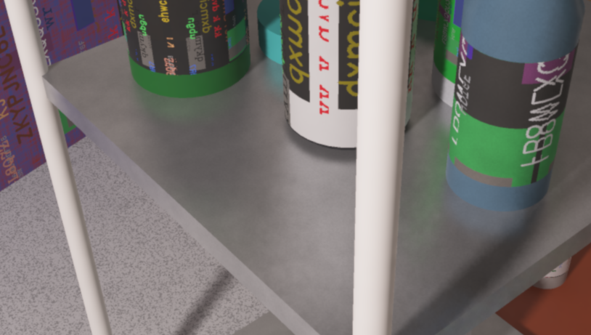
the surface at (329, 206) depth = 42.0 cm.
far object the surface at (379, 259) vs the surface at (523, 258) = The surface at (523, 258).
Distance (the surface at (346, 115), the surface at (329, 206)) = 4.6 cm.
the surface at (587, 253) → the surface at (303, 17) length = 54.2 cm.
the surface at (303, 17) camera distance = 40.7 cm.
less depth (the surface at (510, 38) vs the surface at (346, 115)) = The surface at (510, 38).
3D distance between the surface at (510, 38) and the surface at (523, 258) = 9.8 cm.
the surface at (587, 253) range from camera = 85.1 cm.
